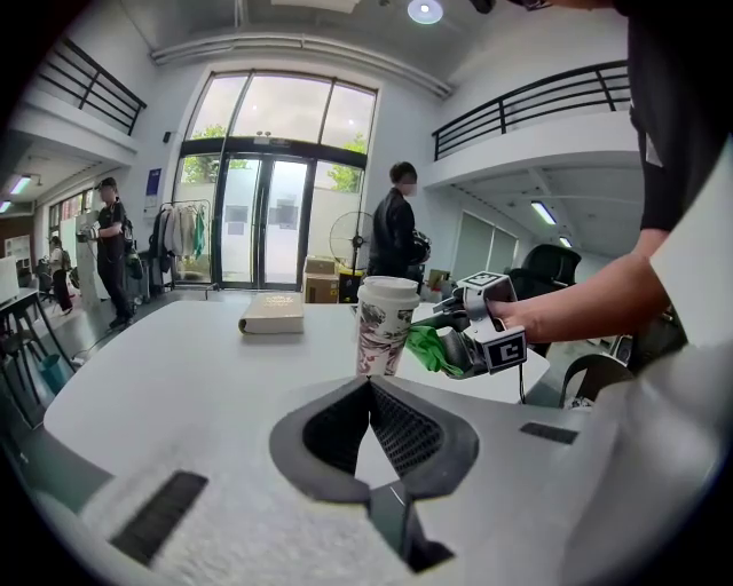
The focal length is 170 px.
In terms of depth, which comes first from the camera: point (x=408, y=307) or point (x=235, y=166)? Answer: Point (x=408, y=307)
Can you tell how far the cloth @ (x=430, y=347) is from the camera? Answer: 22.6 cm
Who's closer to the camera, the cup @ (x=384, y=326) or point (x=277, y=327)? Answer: The cup @ (x=384, y=326)
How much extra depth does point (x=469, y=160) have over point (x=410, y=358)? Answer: 167.3 cm
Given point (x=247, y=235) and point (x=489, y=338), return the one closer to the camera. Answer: Point (x=489, y=338)
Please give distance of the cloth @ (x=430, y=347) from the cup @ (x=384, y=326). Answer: 7.3 cm
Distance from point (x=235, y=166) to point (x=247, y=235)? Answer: 123.7 cm
